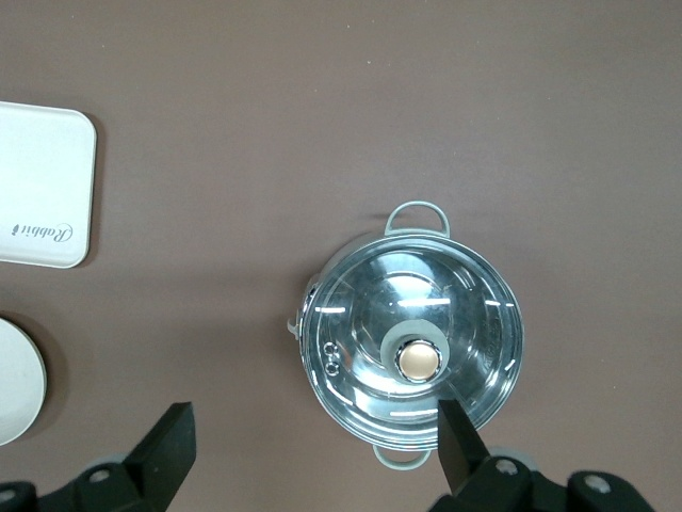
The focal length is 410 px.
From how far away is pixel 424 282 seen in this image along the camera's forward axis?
536 millimetres

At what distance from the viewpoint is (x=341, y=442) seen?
0.59 metres

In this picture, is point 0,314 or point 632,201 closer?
point 632,201

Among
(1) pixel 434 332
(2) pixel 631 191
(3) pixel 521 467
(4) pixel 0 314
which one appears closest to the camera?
(3) pixel 521 467

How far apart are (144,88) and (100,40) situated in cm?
8.8

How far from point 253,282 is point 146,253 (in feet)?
0.52

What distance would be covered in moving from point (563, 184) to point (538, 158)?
49mm

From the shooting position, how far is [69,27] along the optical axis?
0.56m

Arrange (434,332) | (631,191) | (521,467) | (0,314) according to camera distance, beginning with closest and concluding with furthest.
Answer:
1. (521,467)
2. (434,332)
3. (631,191)
4. (0,314)

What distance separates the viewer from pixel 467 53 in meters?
0.55

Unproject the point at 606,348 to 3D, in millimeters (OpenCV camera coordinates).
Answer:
(369, 127, 573)

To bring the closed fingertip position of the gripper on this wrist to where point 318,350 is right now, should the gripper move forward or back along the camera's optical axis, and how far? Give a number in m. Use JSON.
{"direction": "forward", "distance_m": 0.297}

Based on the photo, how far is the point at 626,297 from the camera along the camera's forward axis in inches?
22.35

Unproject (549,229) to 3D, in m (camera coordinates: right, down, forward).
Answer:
(0.283, -0.038, 0.564)

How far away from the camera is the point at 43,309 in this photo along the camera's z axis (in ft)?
1.95

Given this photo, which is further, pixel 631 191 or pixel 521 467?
pixel 631 191

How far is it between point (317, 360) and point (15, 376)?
0.47m

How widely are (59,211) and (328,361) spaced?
0.44 metres

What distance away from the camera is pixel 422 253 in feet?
1.61

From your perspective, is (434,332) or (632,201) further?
(632,201)

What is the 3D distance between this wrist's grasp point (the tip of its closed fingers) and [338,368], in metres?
0.29

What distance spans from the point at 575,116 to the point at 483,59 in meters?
0.15

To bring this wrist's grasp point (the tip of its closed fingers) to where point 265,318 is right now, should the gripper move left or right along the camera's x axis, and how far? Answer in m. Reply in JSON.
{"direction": "left", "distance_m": 0.099}

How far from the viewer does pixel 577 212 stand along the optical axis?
1.841ft

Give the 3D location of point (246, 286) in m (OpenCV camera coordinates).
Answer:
(-0.137, 0.041, 0.582)

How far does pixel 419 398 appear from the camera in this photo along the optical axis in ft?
1.68

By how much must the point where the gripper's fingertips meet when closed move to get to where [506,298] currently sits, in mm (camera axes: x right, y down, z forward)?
(185, -17, 275)
